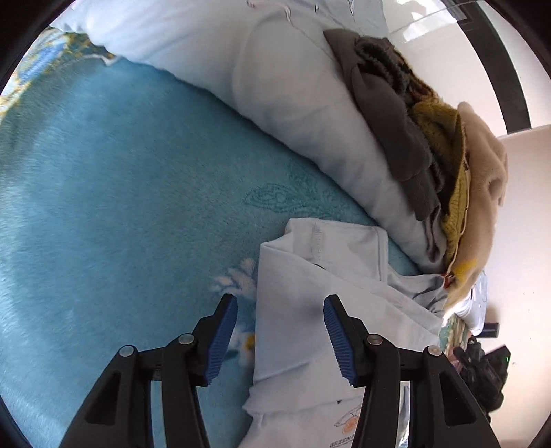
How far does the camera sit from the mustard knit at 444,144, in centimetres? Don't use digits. eighteen centimetres
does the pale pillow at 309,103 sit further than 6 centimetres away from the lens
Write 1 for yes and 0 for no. 1
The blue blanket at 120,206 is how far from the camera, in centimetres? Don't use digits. eleven centimetres
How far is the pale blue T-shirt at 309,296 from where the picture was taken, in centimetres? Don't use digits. fourteen centimetres
